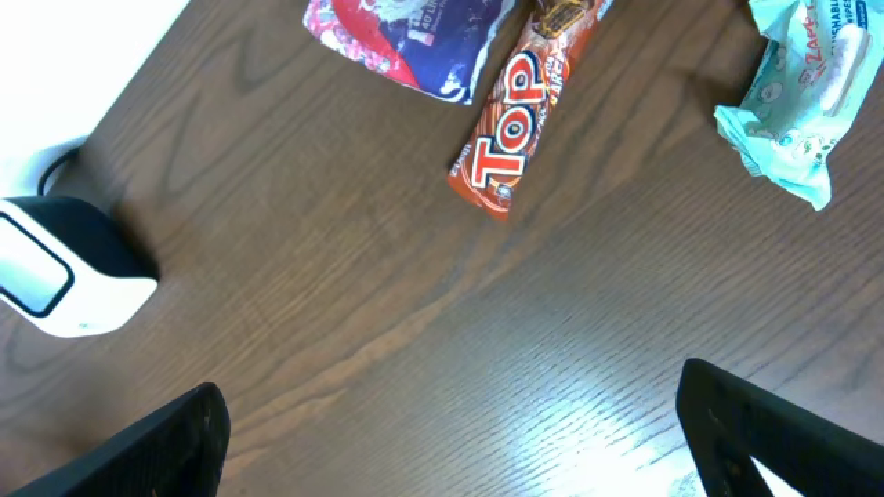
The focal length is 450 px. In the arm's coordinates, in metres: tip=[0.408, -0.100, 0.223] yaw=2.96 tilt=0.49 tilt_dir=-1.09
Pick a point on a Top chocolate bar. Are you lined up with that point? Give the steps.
Top chocolate bar: at (518, 118)
Going straight down, the gripper lands at: (543, 282)
Error right in the picture ~ -0.015 m
Error up in the picture ~ 0.109 m
Picture right, in the arm's axes = (cos(yaw), sin(yaw)) = (cos(2.96), sin(2.96)) = (-0.984, 0.181)
Picture up, in the arm's axes = (-sin(yaw), cos(yaw)) = (-0.181, -0.984)
Move = error right * picture right + error up * picture up = -0.015 * (-0.984, 0.181) + 0.109 * (-0.181, -0.984) = (-0.005, -0.110) m
Target = tip + move = (0.408, -0.100) + (-0.005, -0.110) = (0.403, -0.210) m
Distance to move = sqrt((-0.005)**2 + (-0.110)**2) = 0.110 m
Lined up (within 0.02 m)? 0.110 >= 0.02, so no
